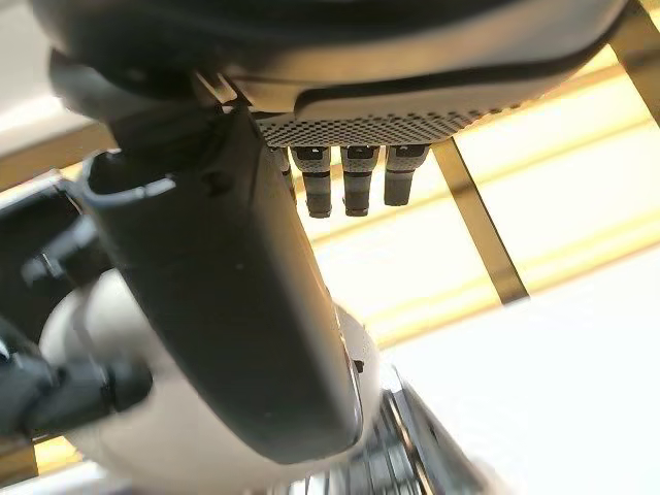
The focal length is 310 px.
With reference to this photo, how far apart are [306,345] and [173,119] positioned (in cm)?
5.3

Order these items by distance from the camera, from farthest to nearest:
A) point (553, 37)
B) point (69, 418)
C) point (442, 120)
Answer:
point (69, 418)
point (442, 120)
point (553, 37)

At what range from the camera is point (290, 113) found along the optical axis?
2.40 inches

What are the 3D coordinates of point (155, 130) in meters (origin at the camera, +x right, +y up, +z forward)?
(-0.027, 0.020, 0.049)

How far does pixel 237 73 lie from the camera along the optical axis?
46 mm

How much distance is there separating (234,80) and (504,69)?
1.64 inches

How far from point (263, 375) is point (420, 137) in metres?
0.07

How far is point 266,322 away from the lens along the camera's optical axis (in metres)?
0.07

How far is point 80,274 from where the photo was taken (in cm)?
16.1

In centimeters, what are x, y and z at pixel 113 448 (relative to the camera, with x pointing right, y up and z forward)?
(-10.0, -8.9, 14.7)

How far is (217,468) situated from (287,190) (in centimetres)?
16.3

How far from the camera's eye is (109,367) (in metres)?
0.13

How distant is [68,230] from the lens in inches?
6.55

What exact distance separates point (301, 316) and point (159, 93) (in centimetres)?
4.8

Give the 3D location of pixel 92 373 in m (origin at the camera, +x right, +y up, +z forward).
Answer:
(-0.094, -0.046, 0.126)

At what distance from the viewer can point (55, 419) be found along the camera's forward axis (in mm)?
117

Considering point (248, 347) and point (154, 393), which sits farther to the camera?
point (154, 393)

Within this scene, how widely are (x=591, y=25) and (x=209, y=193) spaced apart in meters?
0.06

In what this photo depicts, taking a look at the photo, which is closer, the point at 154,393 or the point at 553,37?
the point at 553,37

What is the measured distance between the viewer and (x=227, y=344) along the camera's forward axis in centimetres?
6.7

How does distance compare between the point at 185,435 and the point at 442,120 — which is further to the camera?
the point at 185,435

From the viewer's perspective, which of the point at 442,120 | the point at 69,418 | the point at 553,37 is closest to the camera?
the point at 553,37

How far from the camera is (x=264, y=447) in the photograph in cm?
9.1
